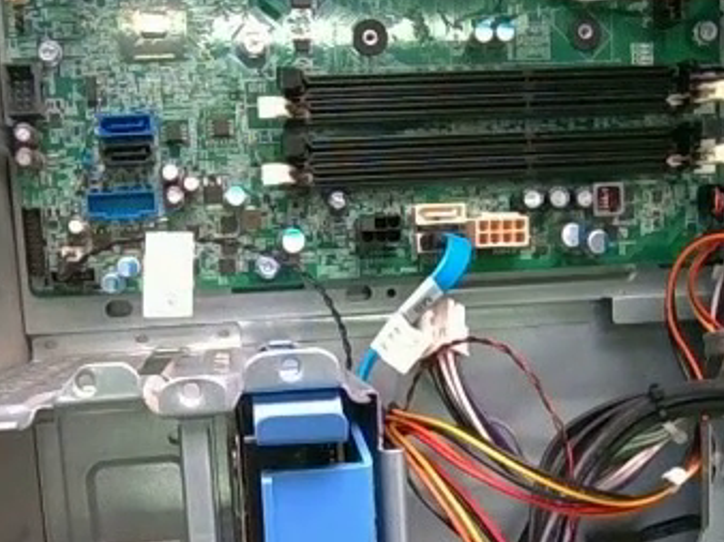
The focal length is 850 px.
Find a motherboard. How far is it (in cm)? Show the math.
Position in the image: (313, 65)
Edge pixels: (5, 78), (718, 61)
Apparent size = √((718 − 5)² + (78 − 61)²) = 713 px
Actual size ≈ 24.3 cm
Depth = focal length × actual size ÷ apparent size = 850 × 24.3 ÷ 713 = 29.0 cm
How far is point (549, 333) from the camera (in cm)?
31.3
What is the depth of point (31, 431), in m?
0.29
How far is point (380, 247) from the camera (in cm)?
29.0
